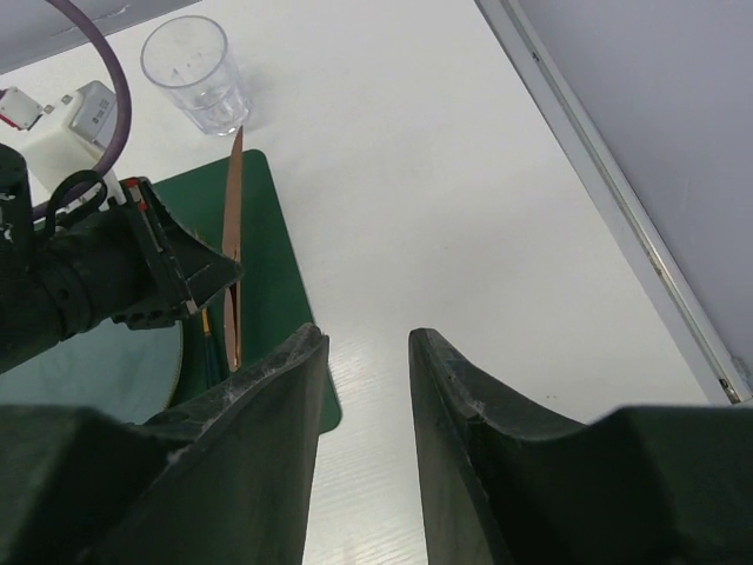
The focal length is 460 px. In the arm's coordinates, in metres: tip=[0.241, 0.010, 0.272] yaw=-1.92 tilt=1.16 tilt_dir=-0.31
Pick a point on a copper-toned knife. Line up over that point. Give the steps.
Copper-toned knife: pixel (233, 223)
Spot straight below the gripper: (398, 386)
Error right in the image: about -0.149 m
Error up in the image: about 0.144 m
Image right, in the arm's axes = (cos(yaw), sin(yaw)) = (cos(-1.92), sin(-1.92)) = (-0.342, -0.940)
Image up, in the arm's axes = (-sin(yaw), cos(yaw)) = (0.940, -0.342)
Move = error right * image right + error up * image up = -0.149 * (-0.342, -0.940) + 0.144 * (0.940, -0.342) = (0.186, 0.091) m
Goal = tip + move = (0.241, 0.010) + (0.186, 0.091) = (0.427, 0.101) m
Distance to move = sqrt(0.186^2 + 0.091^2) = 0.207 m
Already lined up (within 0.02 m)? 0.207 >= 0.02, so no
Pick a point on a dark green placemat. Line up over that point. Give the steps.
Dark green placemat: pixel (275, 303)
Spot straight below the gripper: (398, 386)
Error right in the image: about -0.115 m
Error up in the image: about 0.076 m
Image right, in the arm's axes = (cos(yaw), sin(yaw)) = (cos(-1.92), sin(-1.92)) = (-0.342, -0.940)
Image up, in the arm's axes = (-sin(yaw), cos(yaw)) = (0.940, -0.342)
Move = error right * image right + error up * image up = -0.115 * (-0.342, -0.940) + 0.076 * (0.940, -0.342) = (0.111, 0.082) m
Goal = tip + move = (0.241, 0.010) + (0.111, 0.082) = (0.352, 0.092) m
Distance to move = sqrt(0.111^2 + 0.082^2) = 0.138 m
Already lined up (within 0.02 m)? 0.138 >= 0.02, so no
